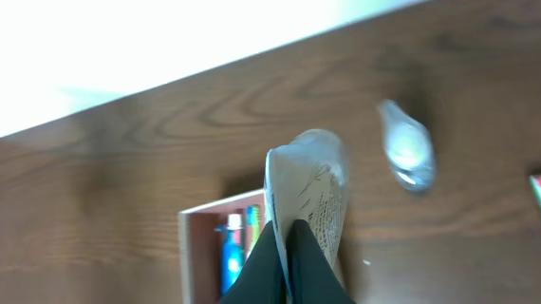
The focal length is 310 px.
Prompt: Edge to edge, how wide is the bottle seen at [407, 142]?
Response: ~4.2 cm

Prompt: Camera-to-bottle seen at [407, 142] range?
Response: ~27.7 cm

